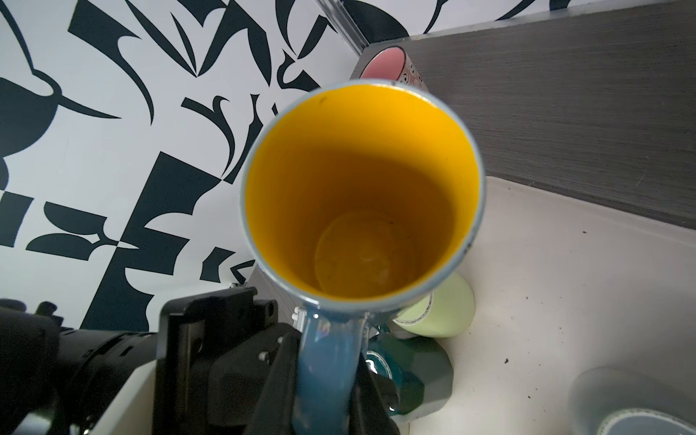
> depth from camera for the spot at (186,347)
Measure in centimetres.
about 10.9 centimetres
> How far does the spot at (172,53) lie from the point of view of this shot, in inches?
about 18.6 inches
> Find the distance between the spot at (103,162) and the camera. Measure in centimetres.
about 47.6 centimetres
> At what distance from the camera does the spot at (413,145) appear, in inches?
about 3.5 inches
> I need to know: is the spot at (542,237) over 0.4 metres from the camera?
no
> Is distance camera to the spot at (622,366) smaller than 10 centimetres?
no
